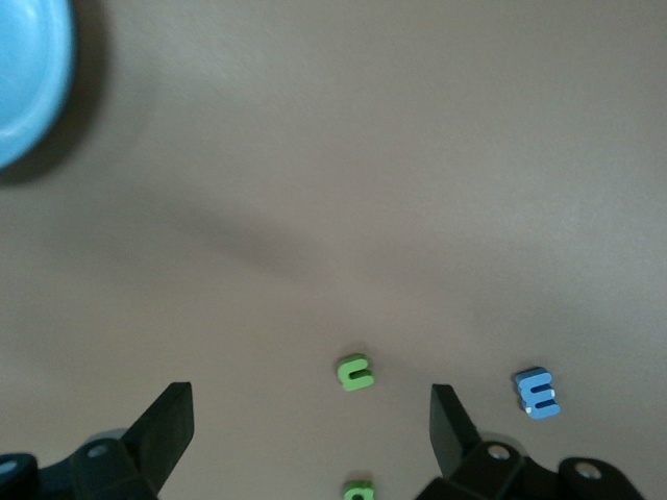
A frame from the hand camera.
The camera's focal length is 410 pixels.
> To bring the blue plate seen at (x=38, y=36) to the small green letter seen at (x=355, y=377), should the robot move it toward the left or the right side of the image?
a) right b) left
a)
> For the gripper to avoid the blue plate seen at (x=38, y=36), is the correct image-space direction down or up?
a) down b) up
a)
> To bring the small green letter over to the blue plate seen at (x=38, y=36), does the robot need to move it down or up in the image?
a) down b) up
b)
